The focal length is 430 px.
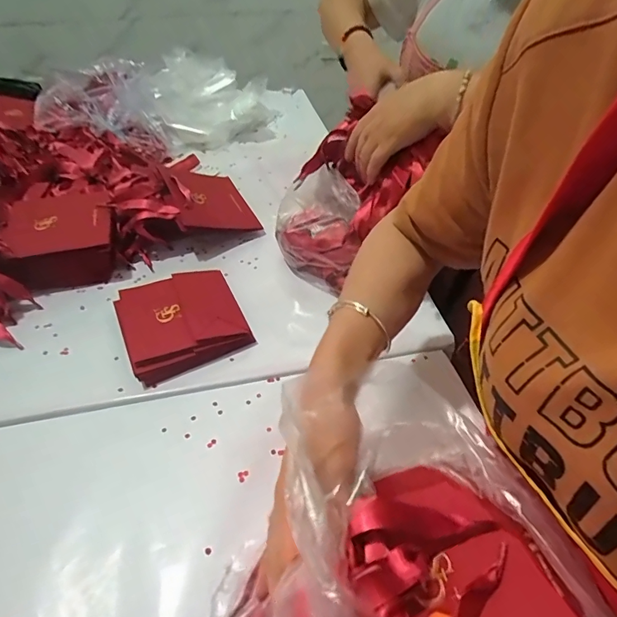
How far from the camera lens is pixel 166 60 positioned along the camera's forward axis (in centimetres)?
94.0

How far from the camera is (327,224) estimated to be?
22.46 inches

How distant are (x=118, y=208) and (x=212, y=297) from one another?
0.710 feet

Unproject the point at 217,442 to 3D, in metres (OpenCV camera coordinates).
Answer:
(-0.096, 0.142, 0.449)

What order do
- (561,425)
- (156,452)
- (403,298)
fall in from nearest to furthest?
(561,425)
(403,298)
(156,452)

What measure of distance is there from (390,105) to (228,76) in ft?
2.13

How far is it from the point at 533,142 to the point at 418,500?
0.748 feet

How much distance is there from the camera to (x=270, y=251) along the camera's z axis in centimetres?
69.8

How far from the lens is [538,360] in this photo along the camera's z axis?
182 mm

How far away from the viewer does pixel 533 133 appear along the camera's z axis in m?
0.21

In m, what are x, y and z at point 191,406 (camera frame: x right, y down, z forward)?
(-0.132, 0.110, 0.481)

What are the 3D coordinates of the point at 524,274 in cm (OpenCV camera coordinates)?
(10.1, -1.6, 20.0)

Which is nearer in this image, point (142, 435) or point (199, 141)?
point (142, 435)

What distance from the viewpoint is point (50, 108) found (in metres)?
0.87

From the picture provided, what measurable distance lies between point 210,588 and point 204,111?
37.10 inches

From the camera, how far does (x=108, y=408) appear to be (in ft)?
1.57

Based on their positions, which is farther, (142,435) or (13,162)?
(13,162)

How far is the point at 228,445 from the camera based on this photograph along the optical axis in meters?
0.45

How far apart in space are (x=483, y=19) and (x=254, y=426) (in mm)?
579

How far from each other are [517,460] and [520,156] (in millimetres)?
152

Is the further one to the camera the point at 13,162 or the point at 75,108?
the point at 75,108

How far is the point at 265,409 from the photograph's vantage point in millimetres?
478

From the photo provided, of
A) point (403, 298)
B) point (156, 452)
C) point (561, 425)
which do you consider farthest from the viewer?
point (156, 452)
